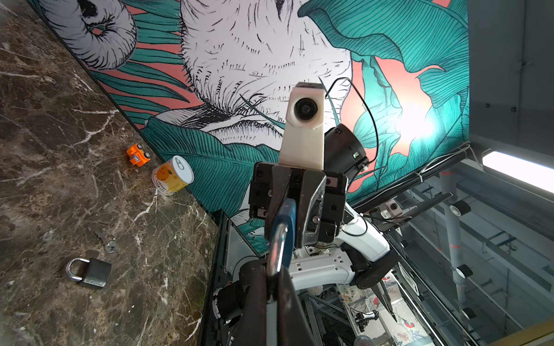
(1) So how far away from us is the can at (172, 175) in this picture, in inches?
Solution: 18.1 inches
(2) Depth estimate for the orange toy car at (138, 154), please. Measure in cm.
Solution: 42.8 centimetres
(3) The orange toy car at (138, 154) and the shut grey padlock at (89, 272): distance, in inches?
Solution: 9.4 inches
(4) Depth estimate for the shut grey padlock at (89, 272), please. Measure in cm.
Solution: 25.7 centimetres
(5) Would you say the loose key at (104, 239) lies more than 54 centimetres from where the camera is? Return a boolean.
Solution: False
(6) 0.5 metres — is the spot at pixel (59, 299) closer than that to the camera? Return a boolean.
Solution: True
